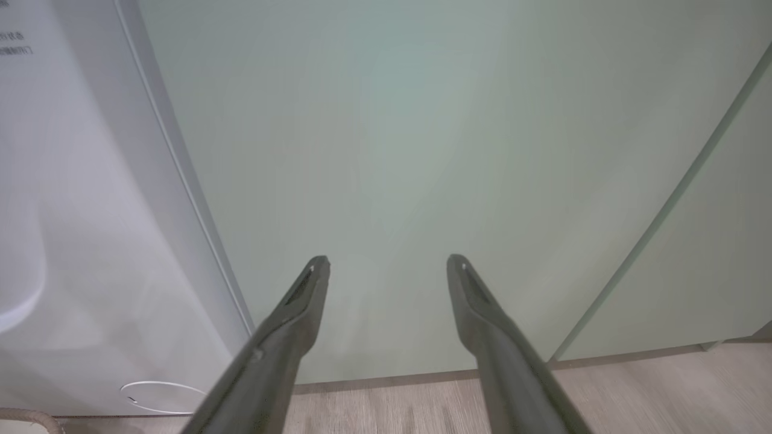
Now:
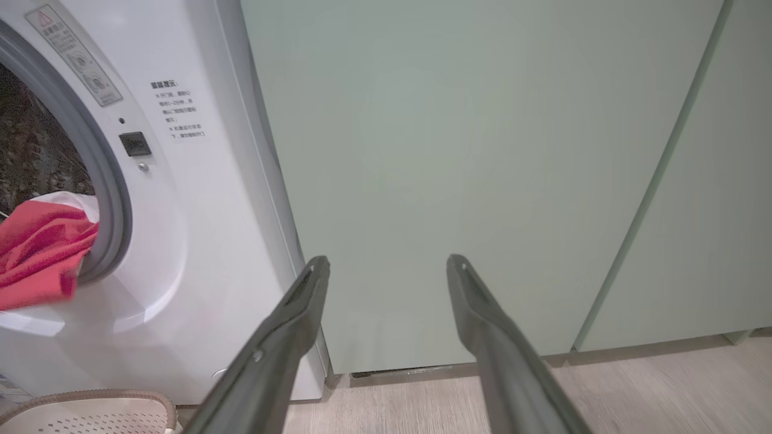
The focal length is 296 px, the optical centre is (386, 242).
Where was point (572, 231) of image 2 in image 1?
[580, 232]
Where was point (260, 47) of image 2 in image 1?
out of view
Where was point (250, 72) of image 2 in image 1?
out of view
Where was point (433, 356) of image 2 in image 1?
[398, 366]
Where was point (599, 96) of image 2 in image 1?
[655, 51]
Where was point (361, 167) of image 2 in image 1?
[306, 125]
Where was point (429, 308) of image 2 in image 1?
[397, 317]
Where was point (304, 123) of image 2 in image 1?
[207, 40]
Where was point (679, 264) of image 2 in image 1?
[684, 274]
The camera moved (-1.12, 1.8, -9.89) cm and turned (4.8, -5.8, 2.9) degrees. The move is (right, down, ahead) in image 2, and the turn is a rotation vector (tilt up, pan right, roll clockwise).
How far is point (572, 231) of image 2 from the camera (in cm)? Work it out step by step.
In image 1: (580, 232)
Lens distortion: small
Without the rotation = (580, 232) rotated by (-4.8, 5.8, -2.9) degrees = (626, 246)
Shift in x = 626 - 572 = 54 px
Pixels from centre = 626 - 386 = 240 px
Depth = (focal length * move right - pixels from centre * move ahead) / shift = (296 * (-1.12) - 240 * (-9.89)) / 54 = (-331.52 - (-2373.6)) / 54 = 2042.08 / 54 = 37.8 cm
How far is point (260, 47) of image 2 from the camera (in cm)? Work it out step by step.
In image 1: out of view, so can't triangulate
Depth ~ 24.3 cm
